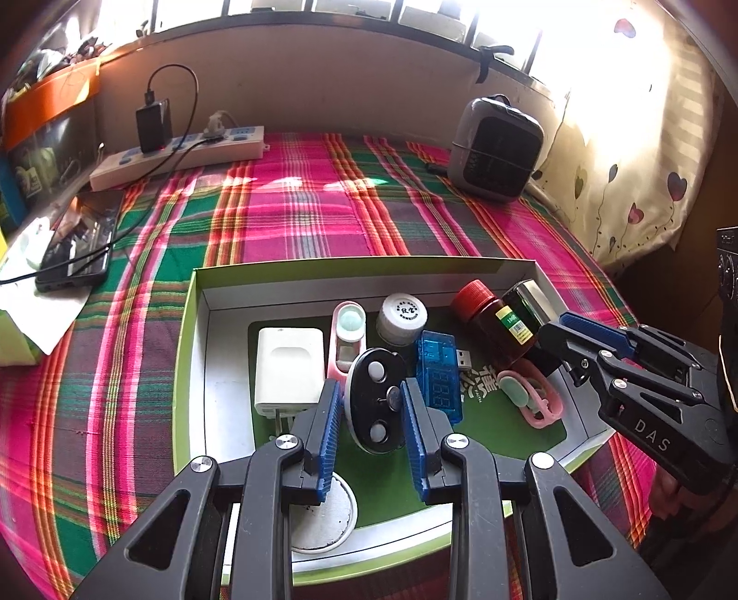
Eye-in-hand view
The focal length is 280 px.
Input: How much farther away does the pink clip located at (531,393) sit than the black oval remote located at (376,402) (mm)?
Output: 33mm.
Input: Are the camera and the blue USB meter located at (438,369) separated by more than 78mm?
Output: Yep.
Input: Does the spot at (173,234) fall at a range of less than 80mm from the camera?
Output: Nope.
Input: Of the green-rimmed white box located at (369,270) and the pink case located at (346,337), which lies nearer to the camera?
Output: The pink case.
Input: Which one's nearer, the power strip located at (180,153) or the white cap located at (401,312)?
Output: The white cap.
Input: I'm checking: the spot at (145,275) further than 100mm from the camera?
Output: Yep.
